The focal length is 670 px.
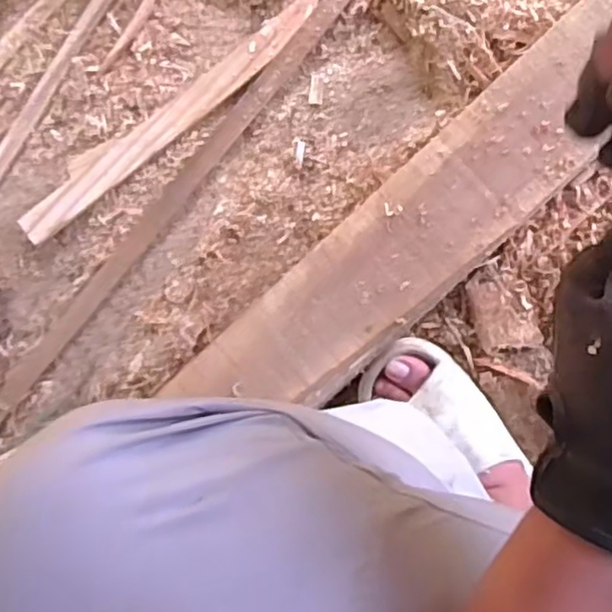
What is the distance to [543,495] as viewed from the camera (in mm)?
269

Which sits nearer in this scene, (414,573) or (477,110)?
(414,573)

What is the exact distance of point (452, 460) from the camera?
1.896ft

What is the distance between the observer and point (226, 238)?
0.765 meters

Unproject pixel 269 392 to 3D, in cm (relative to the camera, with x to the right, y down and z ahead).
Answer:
(-2.7, 7.8, 69.7)

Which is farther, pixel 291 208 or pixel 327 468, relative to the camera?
pixel 291 208

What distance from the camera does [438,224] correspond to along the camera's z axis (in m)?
0.630

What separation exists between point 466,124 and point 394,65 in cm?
14.9

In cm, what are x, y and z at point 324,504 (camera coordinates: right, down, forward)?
(1.3, 9.2, 34.6)

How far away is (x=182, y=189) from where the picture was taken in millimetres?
783

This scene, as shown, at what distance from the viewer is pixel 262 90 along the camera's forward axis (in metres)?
0.742

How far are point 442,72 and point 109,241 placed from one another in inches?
16.46

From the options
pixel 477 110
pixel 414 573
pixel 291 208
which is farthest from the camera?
pixel 291 208

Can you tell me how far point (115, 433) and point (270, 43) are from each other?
1.716ft

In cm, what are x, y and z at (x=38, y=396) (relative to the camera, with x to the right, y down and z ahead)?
(-28.1, 8.8, 84.5)

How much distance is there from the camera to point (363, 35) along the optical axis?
717mm

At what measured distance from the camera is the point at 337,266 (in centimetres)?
67.5

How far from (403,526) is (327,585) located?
0.158ft

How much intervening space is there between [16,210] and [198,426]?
1.943 feet

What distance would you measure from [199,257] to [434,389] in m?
0.294

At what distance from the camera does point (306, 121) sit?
73.1 cm

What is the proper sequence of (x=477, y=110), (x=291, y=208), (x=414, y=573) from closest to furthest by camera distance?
(x=414, y=573) < (x=477, y=110) < (x=291, y=208)
